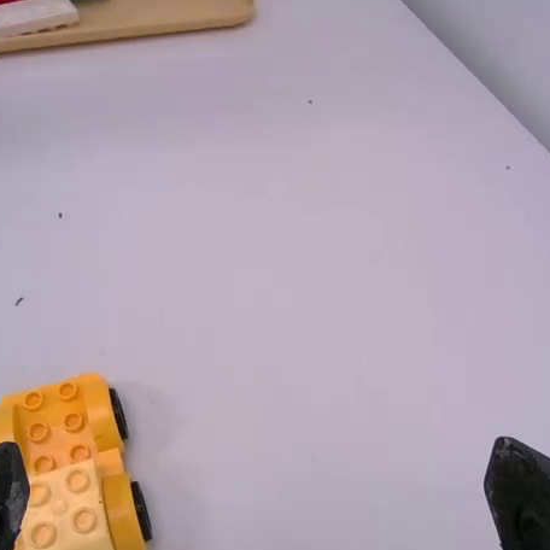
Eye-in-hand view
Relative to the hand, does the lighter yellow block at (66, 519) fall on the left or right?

left

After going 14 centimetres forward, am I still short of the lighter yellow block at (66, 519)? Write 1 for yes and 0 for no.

0

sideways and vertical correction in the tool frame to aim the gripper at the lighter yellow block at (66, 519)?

7.6 centimetres to the left, 9.0 centimetres down

